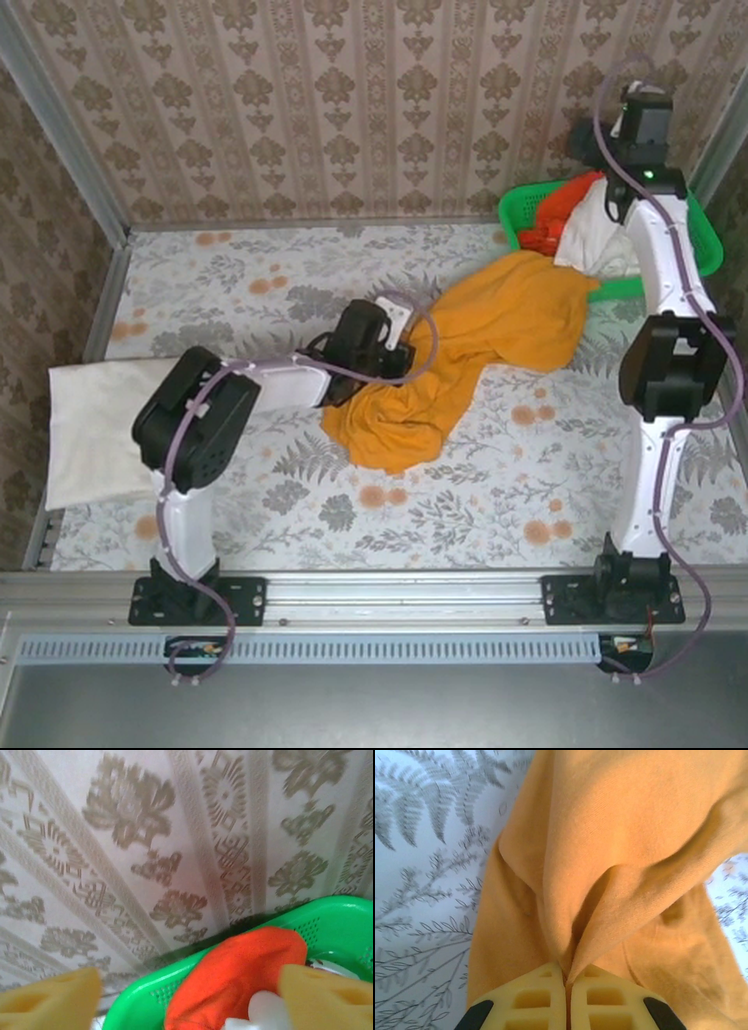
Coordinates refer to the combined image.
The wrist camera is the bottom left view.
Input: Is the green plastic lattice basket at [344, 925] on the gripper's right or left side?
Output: Right.
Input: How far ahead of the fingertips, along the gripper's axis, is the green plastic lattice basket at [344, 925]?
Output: 18.0 centimetres.
